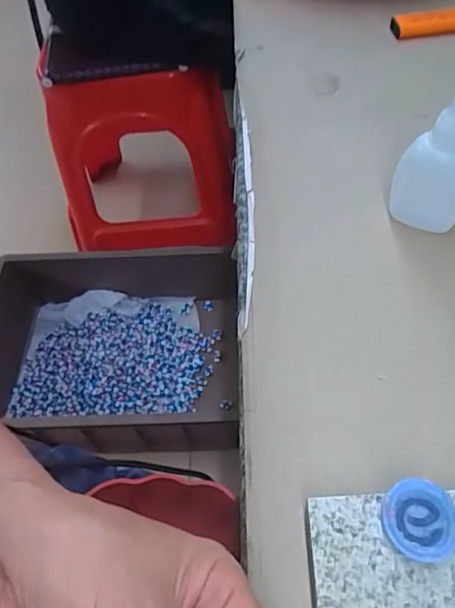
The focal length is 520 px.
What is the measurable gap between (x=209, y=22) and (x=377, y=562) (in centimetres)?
74.3

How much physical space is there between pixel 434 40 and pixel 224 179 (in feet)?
1.913

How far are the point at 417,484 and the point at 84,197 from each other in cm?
93.5

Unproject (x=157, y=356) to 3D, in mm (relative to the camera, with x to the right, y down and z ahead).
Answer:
(-140, 104, 1072)

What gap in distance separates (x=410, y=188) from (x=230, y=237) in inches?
31.69

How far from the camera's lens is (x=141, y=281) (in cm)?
109.8

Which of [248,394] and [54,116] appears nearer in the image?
[248,394]

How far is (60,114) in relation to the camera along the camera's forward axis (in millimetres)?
881

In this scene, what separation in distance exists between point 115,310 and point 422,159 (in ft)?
2.960

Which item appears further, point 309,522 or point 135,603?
point 309,522

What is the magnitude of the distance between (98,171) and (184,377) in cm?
66.8

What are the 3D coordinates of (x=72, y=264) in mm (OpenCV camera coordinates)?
(-309, -81, 1057)

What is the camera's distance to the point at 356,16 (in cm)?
48.6

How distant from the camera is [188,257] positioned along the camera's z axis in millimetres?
1016

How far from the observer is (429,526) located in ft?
0.728

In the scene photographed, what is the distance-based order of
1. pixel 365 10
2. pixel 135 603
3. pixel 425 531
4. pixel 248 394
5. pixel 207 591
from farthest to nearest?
pixel 365 10 → pixel 248 394 → pixel 425 531 → pixel 207 591 → pixel 135 603

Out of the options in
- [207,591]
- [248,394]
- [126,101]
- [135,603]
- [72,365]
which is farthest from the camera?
[72,365]

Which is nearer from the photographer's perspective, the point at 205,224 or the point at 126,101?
the point at 126,101

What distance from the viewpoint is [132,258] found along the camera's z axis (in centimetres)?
103.4

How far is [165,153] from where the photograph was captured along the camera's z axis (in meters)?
1.349

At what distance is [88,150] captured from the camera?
1.374 meters

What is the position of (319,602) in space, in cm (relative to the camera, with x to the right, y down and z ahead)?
(3.6, 11.6, 21.1)

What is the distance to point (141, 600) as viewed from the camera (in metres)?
0.177
